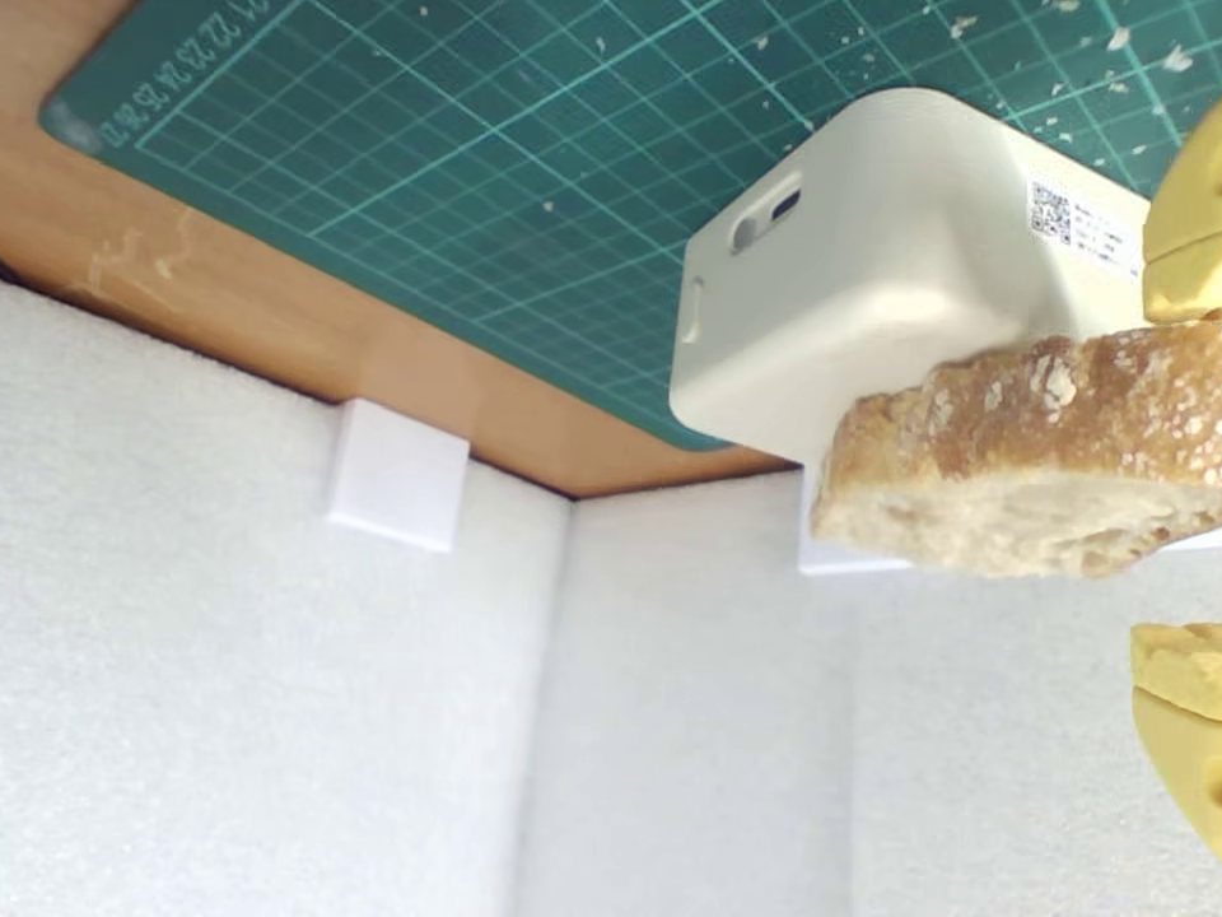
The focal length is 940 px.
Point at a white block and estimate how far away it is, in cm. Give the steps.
Location: (399, 460)
Endpoints: (335, 457), (461, 493)
Size in the image = sqrt((461 - 335)^2 + (493 - 457)^2) = 131 px
True size ≈ 7.5 cm
Depth = focal length * true size / size in the image = 940 * 7.5 / 131 = 53.8 cm
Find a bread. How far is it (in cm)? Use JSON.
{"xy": [1066, 454], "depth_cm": 20.3}
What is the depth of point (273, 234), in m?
0.345
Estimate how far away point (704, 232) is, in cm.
30.0
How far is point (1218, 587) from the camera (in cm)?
35.0
